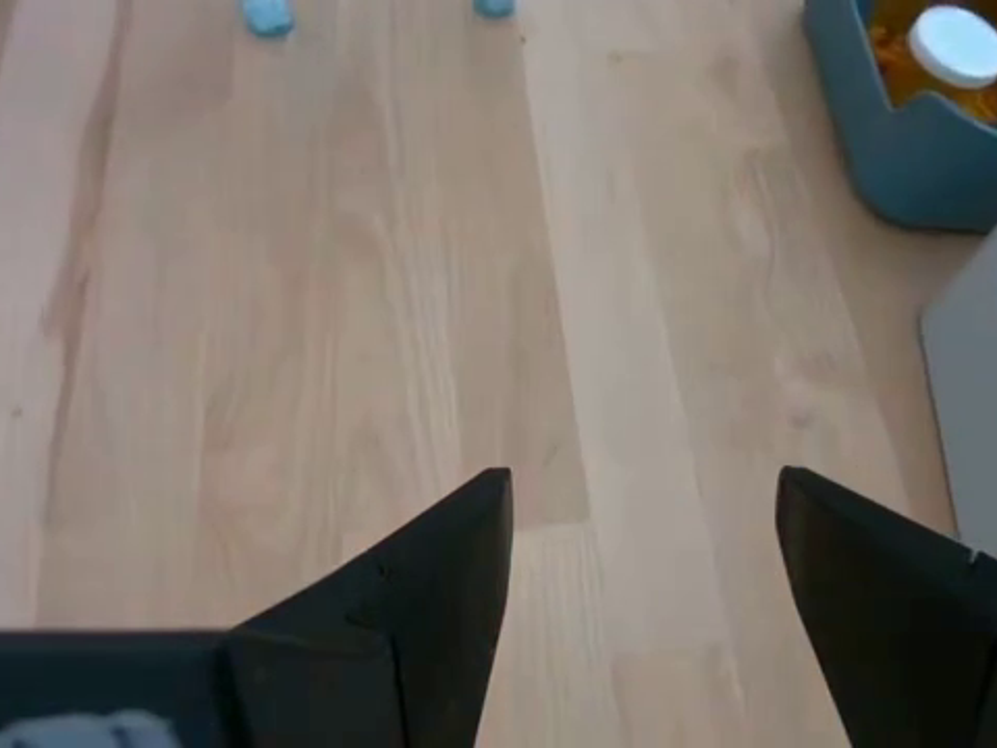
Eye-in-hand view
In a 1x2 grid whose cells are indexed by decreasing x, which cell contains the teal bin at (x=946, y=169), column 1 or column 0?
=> column 0
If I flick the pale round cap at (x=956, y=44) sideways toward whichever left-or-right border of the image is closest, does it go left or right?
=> right
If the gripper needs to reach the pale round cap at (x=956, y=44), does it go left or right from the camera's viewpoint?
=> right
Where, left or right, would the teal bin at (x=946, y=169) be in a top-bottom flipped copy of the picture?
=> right
